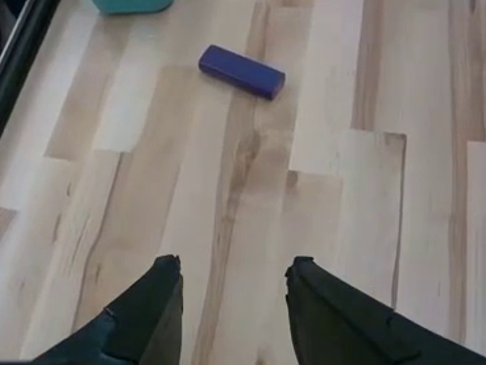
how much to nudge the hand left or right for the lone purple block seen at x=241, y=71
Looks like 2.7 cm to the right.
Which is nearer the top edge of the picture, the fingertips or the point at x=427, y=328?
The fingertips are nearer the top of the picture than the point at x=427, y=328.
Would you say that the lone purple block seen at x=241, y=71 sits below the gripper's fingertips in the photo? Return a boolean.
False.
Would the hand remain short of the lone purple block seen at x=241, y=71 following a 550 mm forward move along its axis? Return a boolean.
False
